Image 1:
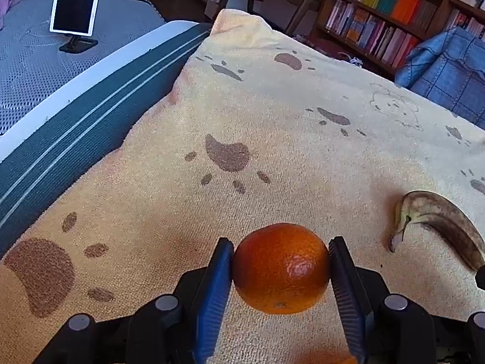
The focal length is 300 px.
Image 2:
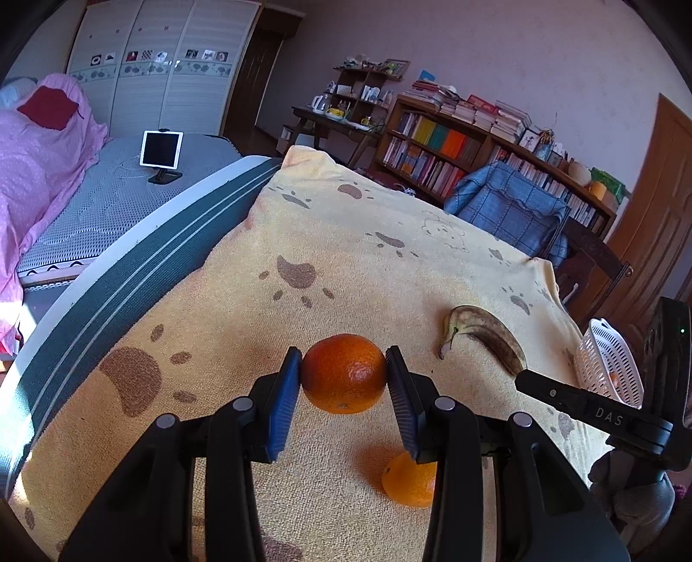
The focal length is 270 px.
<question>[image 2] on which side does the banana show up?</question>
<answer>Right</answer>
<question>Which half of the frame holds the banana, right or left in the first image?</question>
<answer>Right</answer>
